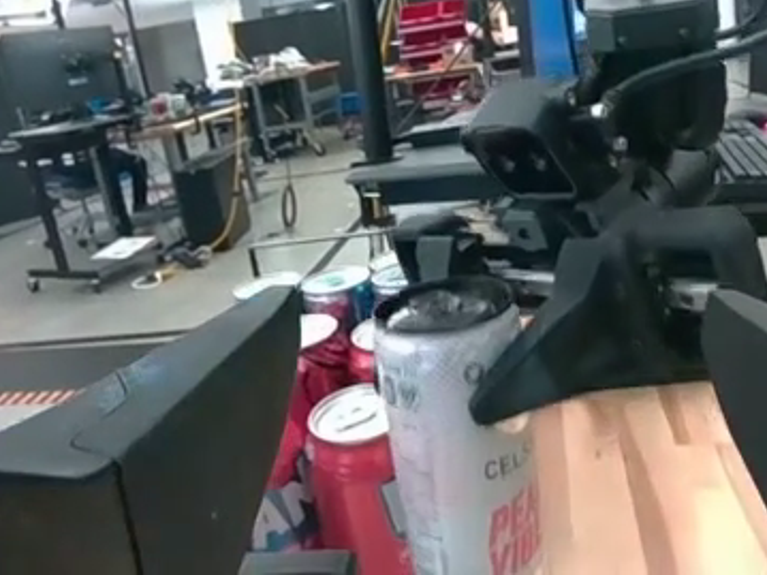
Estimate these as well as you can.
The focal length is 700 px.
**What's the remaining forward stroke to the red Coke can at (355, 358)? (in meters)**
Roughly 0.274 meters

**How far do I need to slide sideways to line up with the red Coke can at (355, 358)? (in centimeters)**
6.4 centimeters left

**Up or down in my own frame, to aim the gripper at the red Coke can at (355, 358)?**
Down

